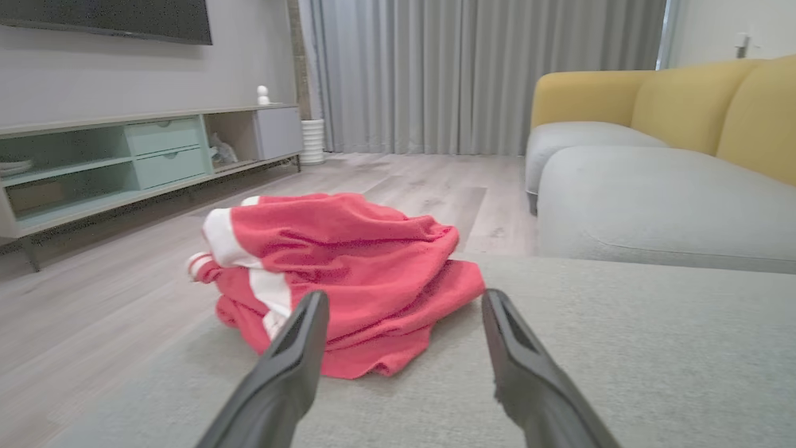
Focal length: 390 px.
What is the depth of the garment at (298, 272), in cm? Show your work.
True size ≈ 19.6 cm
Edges: (208, 245), (446, 316)
Size in the image = sqrt((446 - 208)^2 + (316 - 245)^2) = 248 px
Distance from the camera = focal length * true size / size in the image = 390 * 19.6 / 248 = 30.8 cm
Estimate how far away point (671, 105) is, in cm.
179.7
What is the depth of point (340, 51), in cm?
359.8
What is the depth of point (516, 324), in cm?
9.4
